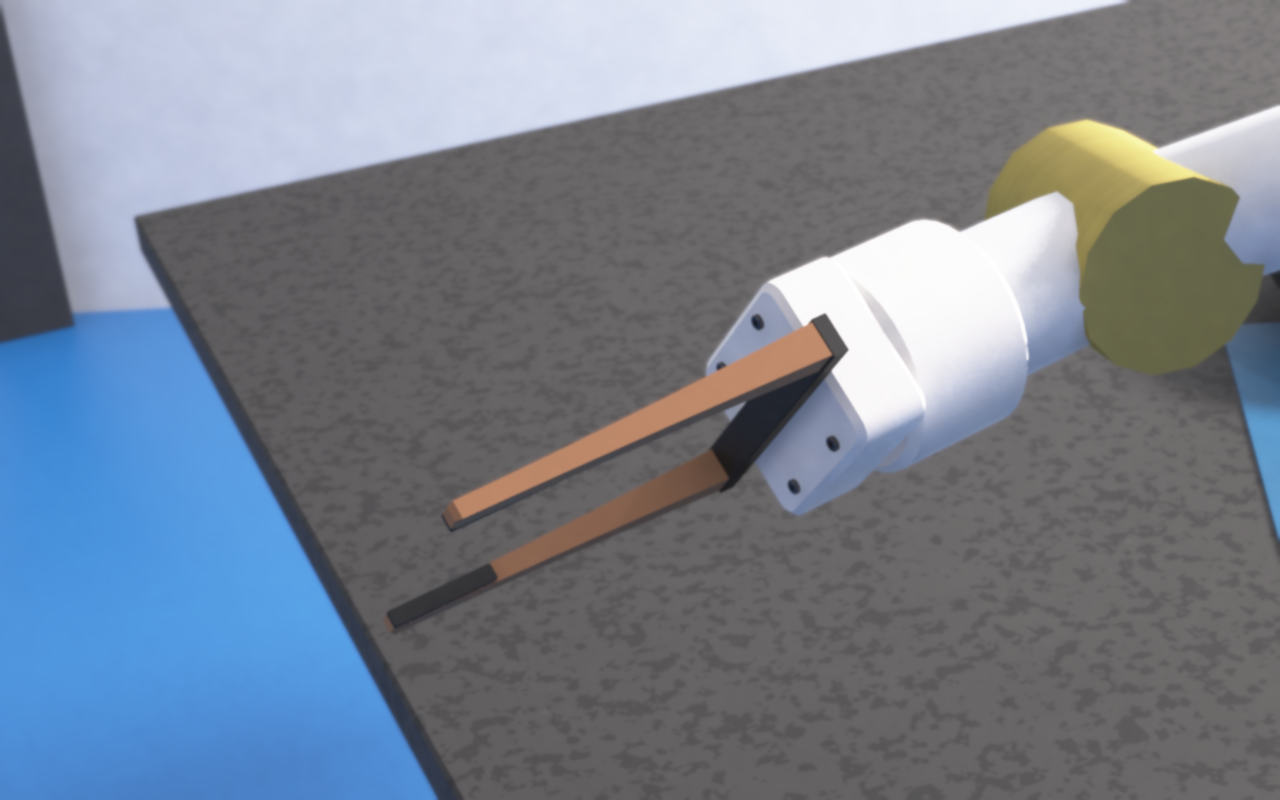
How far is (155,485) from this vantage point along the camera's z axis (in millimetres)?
3321

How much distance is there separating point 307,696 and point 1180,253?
2116mm

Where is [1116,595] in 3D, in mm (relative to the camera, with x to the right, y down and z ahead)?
(199, 82, 947)

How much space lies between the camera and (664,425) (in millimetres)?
618

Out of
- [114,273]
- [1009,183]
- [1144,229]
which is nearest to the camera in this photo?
[1144,229]

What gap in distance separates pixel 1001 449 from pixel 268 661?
1.856 meters

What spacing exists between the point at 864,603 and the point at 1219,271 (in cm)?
28.7

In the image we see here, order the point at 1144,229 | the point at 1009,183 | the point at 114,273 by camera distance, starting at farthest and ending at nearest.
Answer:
the point at 114,273
the point at 1009,183
the point at 1144,229

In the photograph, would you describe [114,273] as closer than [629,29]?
No

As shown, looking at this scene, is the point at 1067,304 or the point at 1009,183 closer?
the point at 1067,304

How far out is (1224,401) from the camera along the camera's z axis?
110.5 cm

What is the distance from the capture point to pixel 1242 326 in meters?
1.182

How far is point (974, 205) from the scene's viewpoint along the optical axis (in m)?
1.401

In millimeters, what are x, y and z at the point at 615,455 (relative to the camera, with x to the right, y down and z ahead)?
(-7, 15, 617)

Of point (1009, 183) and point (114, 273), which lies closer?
point (1009, 183)

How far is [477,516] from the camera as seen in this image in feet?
1.962

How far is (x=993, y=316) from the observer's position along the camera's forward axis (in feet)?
2.247

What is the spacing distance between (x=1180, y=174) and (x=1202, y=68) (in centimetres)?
93.9

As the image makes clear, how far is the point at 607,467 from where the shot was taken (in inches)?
43.94

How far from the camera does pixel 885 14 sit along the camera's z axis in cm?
360.8

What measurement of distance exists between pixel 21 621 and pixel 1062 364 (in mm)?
2104

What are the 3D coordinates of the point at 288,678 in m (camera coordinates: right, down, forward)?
(-0.428, 0.339, 2.759)

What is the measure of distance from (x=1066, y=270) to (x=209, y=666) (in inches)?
87.92
